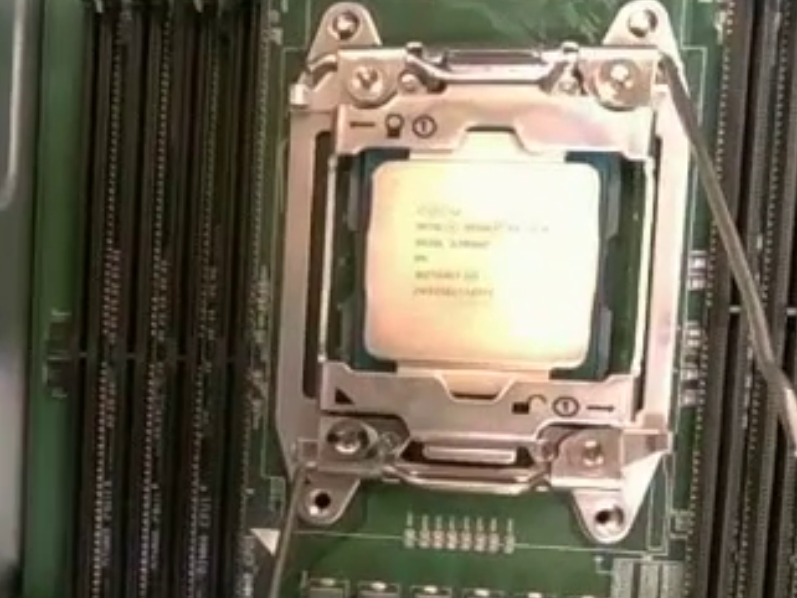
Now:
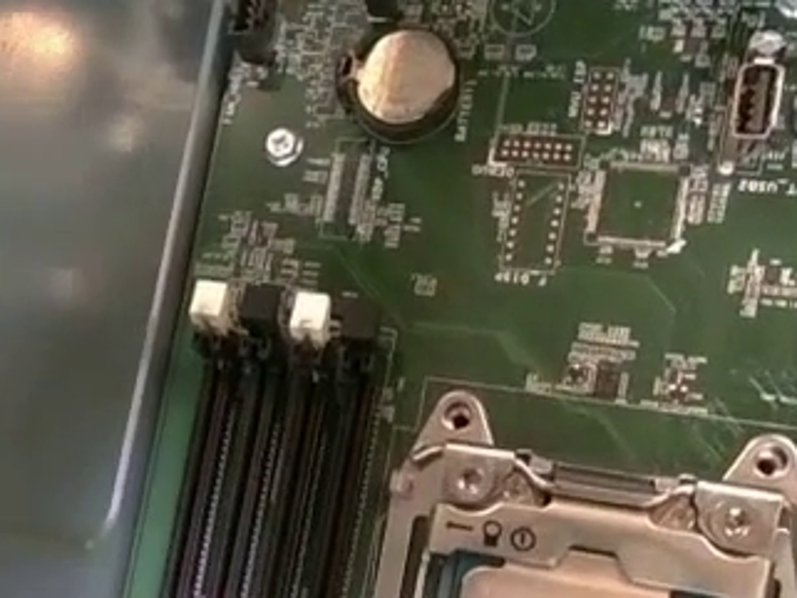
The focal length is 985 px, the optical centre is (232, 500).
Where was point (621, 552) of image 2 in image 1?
[517, 124]
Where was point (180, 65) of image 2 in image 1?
out of view
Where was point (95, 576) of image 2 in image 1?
[5, 240]
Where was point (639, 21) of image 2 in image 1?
out of view
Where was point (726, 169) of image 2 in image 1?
out of view
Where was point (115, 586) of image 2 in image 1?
[26, 254]
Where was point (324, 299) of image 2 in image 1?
out of view
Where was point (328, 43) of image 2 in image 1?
out of view
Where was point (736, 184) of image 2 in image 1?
out of view
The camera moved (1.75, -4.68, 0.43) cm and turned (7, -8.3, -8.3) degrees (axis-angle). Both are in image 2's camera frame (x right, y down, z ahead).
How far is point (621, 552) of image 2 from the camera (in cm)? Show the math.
Same point in image 1: (517, 124)
Lens distortion: small
Corrected for the turn = (517, 124) rotated by (-7, 8.3, 8.3) degrees = (710, 295)
Disparity in y = 295 - 552 = -257 px
Pixels from centre = 295 - 500 = -205 px
Depth = (focal length × move down - pixels from centre × move ahead) / disparity = (985 × (-4.68) - (-205) × 0.43) / (-257) = (-4609.8 - (-88.15)) / (-257) = -4521.65 / (-257) = 17.6 cm
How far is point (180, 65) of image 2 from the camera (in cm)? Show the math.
Same point in image 1: out of view, so can't triangulate
Depth by eye ≈ 19.9 cm
